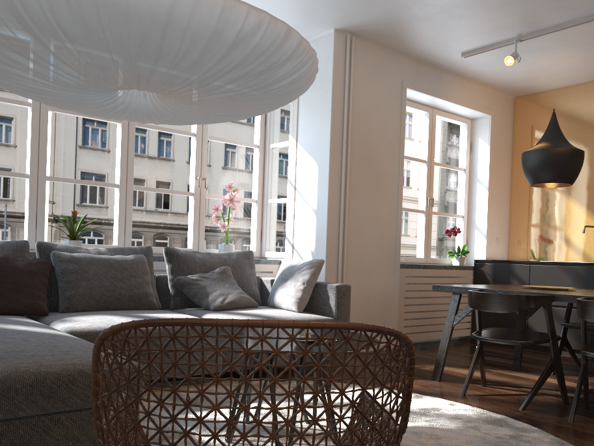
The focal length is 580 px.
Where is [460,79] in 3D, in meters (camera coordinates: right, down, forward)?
(1.72, -1.50, 6.14)

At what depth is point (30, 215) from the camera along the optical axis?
14.2 ft

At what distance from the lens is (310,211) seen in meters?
5.10

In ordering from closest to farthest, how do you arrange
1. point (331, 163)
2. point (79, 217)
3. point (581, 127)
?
point (331, 163)
point (581, 127)
point (79, 217)

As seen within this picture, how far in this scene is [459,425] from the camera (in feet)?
9.42

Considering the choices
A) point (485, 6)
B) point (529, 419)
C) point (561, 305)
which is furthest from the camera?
point (561, 305)

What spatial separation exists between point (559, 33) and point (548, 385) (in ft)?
9.56

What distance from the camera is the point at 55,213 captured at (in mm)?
51479

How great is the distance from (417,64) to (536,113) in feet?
5.84

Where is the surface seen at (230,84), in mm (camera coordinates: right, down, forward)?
(-247, -512, 2187)

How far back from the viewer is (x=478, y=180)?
21.4 feet

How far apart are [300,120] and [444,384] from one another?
2.66 meters

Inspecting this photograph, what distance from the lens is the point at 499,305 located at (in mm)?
3372

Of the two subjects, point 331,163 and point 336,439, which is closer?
point 336,439

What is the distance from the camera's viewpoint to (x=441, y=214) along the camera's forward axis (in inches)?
248

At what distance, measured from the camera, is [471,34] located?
5023 millimetres

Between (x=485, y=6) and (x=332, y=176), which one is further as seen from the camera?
(x=332, y=176)

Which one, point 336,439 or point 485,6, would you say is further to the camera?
point 485,6

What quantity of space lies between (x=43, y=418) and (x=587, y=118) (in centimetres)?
598

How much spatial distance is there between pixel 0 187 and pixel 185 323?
57998 mm

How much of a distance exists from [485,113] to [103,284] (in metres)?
4.53

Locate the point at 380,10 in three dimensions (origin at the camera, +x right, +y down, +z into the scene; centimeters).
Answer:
(65, -165, 461)

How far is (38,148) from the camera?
4386 mm
